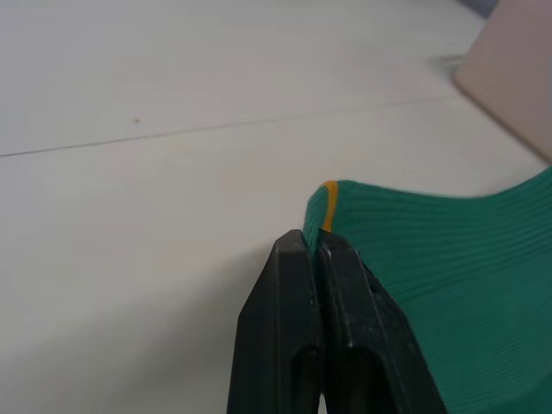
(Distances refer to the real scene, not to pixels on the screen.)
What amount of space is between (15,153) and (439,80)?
39.7 centimetres

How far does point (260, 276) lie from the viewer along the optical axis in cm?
7.2

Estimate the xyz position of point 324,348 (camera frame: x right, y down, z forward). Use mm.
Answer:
(9, 26, 63)

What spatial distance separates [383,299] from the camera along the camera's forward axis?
66mm

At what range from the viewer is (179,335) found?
0.136 meters

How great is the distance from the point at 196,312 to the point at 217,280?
1.8 centimetres

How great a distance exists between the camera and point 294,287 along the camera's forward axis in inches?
2.59

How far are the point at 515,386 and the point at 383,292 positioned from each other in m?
0.104

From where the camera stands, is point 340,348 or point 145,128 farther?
point 145,128

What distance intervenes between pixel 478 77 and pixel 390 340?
0.406 metres

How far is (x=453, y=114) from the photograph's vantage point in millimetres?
340

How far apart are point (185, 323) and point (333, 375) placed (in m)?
0.094

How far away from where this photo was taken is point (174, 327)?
138 millimetres

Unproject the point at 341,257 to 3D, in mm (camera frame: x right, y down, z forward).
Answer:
(14, 11, 73)

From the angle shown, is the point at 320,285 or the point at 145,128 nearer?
the point at 320,285

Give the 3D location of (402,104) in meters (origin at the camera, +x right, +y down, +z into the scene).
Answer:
(0.119, -0.095, 0.324)

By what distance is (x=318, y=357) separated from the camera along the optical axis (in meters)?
0.057

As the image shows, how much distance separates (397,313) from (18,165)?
19.1 centimetres

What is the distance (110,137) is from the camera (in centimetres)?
20.0

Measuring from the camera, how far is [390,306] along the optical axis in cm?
6.5

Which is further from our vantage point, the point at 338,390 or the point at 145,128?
the point at 145,128
